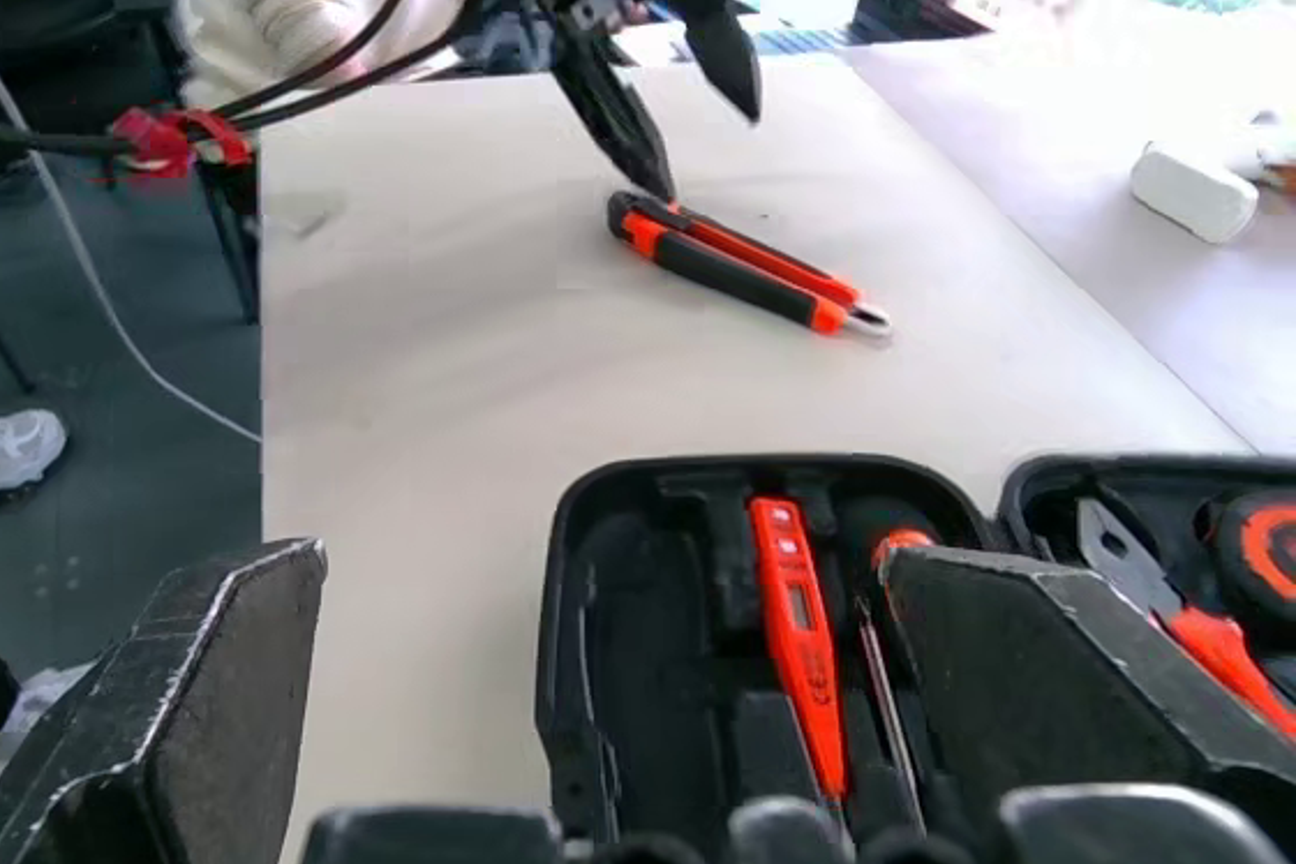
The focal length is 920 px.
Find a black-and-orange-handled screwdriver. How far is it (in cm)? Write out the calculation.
Location: (682, 241)
Endpoints: (608, 208), (886, 334)
Size in the image = √((886 - 608)² + (334 - 208)²) = 305 px
Actual size ≈ 13.7 cm
Distance from the camera = focal length · actual size / size in the image = 920 · 13.7 / 305 = 41.3 cm
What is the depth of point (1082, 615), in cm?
7.0
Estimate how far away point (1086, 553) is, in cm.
28.1
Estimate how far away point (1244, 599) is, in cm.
26.9
